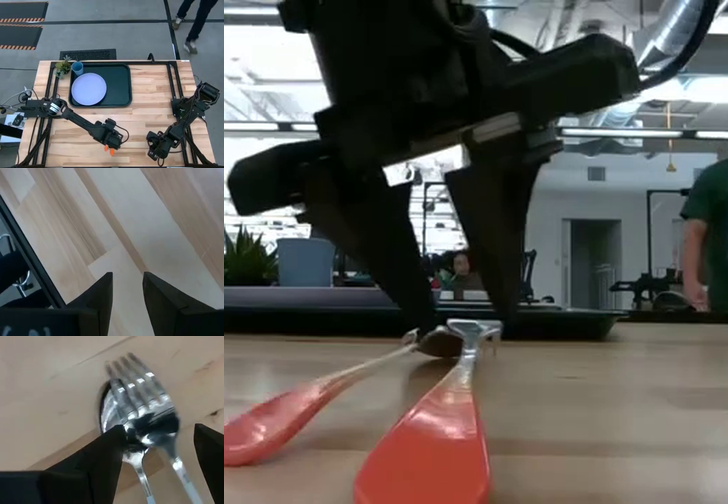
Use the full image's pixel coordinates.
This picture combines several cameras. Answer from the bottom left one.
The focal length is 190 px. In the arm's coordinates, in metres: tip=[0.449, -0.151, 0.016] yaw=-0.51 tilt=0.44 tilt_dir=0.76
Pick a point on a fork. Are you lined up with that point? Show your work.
Fork: pixel (140, 392)
Where the gripper would land: (153, 431)
Gap right in the image ≈ -0.008 m
Gap up in the image ≈ 0.024 m
Image right, in the arm's axes = (cos(yaw), sin(yaw)) = (cos(-0.51), sin(-0.51)) = (0.873, -0.488)
Image up, in the arm's axes = (-sin(yaw), cos(yaw)) = (0.488, 0.873)
Move = gap right × image right + gap up × image up = -0.008 × (0.873, -0.488) + 0.024 × (0.488, 0.873) = (0.005, 0.025) m
New position = tip + move = (0.449, -0.151) + (0.005, 0.025) = (0.454, -0.126) m
Distance to move = √(0.005² + 0.025²) = 0.025 m
Lined up (within 0.02 m)? 0.025 ≥ 0.02, so no
